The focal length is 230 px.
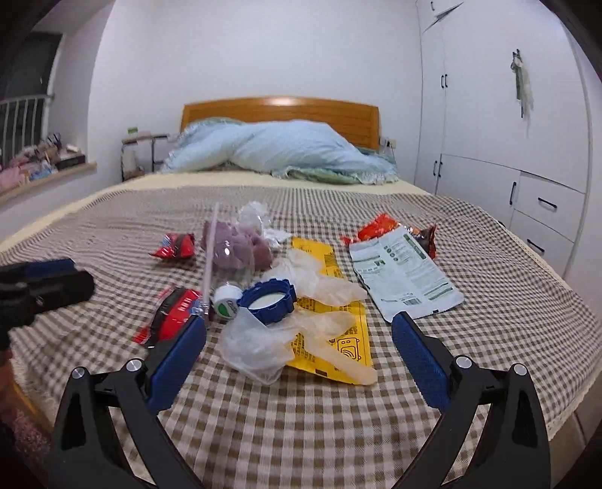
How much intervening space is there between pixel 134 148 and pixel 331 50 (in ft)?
6.54

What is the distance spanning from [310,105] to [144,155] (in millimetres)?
1586

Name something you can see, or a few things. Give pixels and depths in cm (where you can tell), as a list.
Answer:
- rumpled pale blue duvet (289,154): 103.8 cm
- wooden headboard (279,113): 168.3 cm
- window ledge (61,173)
- bed (339,421): 12.1 cm

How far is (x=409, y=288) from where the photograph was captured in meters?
0.27

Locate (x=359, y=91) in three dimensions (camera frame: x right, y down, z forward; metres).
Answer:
(0.522, -1.379, 1.643)

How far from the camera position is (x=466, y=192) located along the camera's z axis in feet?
3.88

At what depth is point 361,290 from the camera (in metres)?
0.21

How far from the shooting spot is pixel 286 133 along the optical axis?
3.647ft

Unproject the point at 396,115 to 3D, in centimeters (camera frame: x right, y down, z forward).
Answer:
(87.7, -121.2, 170.7)

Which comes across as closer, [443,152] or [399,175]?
[443,152]

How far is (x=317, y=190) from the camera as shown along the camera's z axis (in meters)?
0.79

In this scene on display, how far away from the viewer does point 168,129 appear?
1750mm

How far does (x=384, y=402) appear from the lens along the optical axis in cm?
13.3

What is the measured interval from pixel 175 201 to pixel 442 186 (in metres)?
1.72

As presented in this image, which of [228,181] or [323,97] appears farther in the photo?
[323,97]

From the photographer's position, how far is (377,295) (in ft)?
0.84

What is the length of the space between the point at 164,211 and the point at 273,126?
0.93 meters
